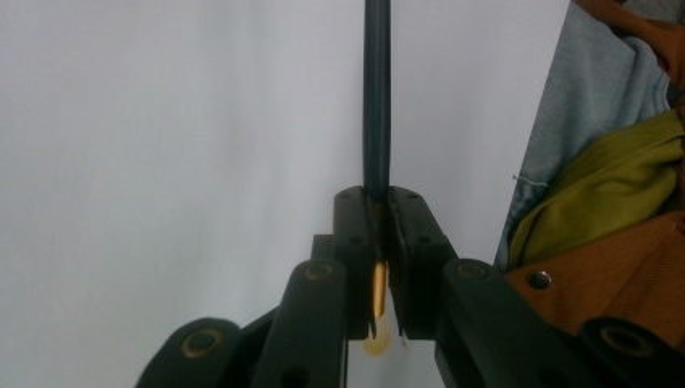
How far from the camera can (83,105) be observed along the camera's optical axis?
0.488 ft

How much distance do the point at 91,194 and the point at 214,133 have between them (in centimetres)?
5.8

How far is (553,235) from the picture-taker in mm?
244

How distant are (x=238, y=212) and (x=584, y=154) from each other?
0.224 m

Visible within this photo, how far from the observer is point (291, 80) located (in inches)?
6.46

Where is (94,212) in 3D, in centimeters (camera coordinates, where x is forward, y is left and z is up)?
(14.9, 10.7, -0.8)

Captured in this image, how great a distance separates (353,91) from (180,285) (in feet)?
0.391

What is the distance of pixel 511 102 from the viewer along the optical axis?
18.3 cm

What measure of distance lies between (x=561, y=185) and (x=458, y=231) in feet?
0.391

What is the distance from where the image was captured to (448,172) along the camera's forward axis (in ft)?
0.580

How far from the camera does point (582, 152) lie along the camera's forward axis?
0.774 feet

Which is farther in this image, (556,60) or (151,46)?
(556,60)

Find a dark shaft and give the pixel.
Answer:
(375, 97)

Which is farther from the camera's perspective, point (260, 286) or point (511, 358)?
point (260, 286)

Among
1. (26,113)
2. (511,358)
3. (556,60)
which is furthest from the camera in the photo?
(556,60)

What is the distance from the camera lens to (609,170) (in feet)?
0.730

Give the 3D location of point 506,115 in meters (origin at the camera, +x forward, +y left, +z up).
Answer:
(0.182, -0.085, 0.041)

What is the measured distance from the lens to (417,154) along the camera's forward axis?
0.571 ft
